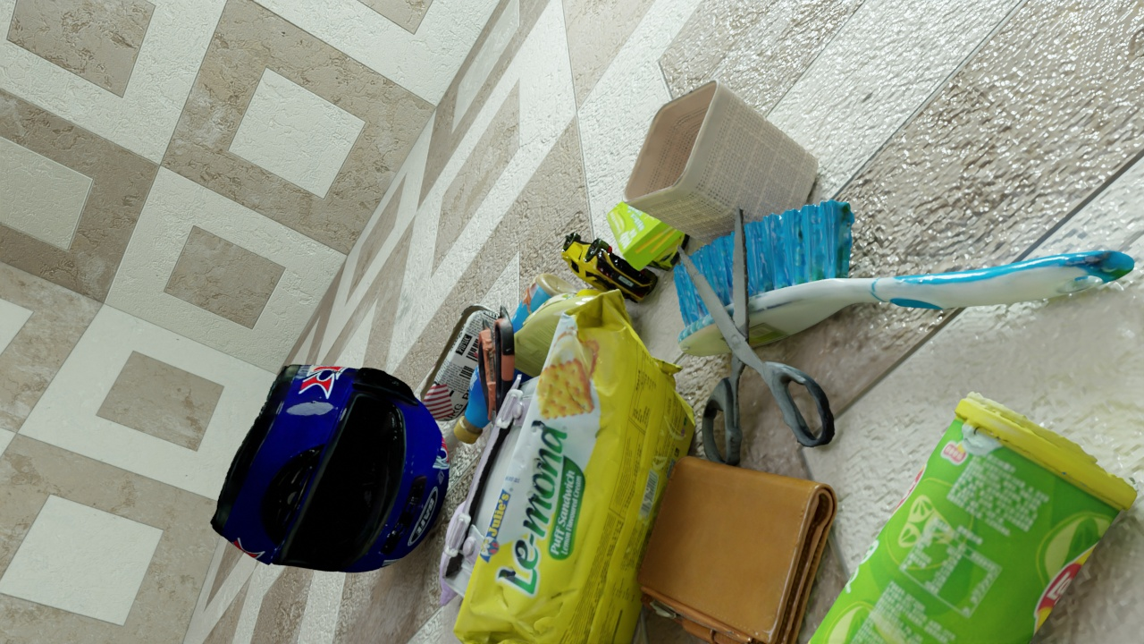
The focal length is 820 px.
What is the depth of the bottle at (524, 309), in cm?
91.9
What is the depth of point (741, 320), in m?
0.528
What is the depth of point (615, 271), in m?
0.789
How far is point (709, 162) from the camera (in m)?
0.583
